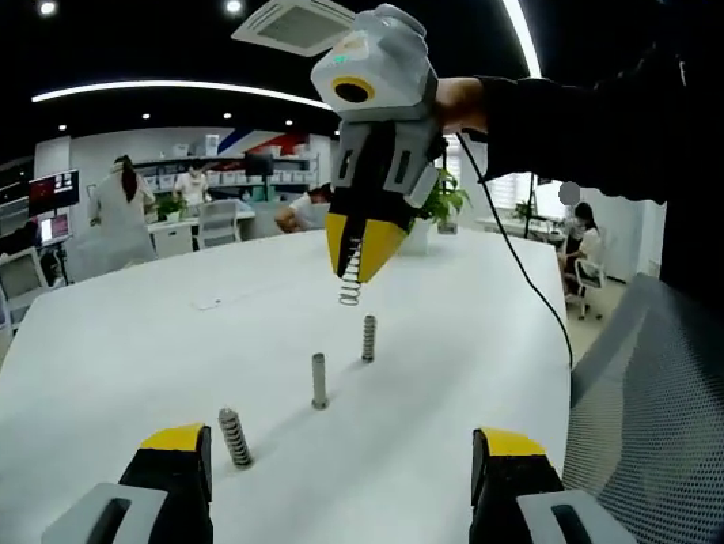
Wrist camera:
<question>From this vantage point, how far off is the spot at <159, 414>? (in cm) Return JSON.</question>
<answer>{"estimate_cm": 20.9}</answer>
<question>Has the spot at <390, 367> got more than 20 cm of space between it and the camera? Return JSON.</question>
<answer>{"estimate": true}</answer>
<question>please estimate depth for the spot at <444, 299>
(in cm) Return JSON.</question>
<answer>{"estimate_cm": 55.7}</answer>
<question>Give me the depth of the spot at <459, 391>. (in cm) Return JSON.</question>
<answer>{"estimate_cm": 28.2}</answer>
<question>Tell me which of the spot at <414, 367> and the spot at <179, 328> sits nearer to the lens. Return JSON.</question>
<answer>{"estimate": "spot at <414, 367>"}</answer>
<question>How much distance separates the camera from the spot at <207, 206>? (in cm) Return JSON.</question>
<answer>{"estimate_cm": 268.3}</answer>
<question>Kindly provide the distance between the spot at <459, 391> and the spot at <390, 367>. (in cm) Return JSON.</question>
<answer>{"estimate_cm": 8.8}</answer>
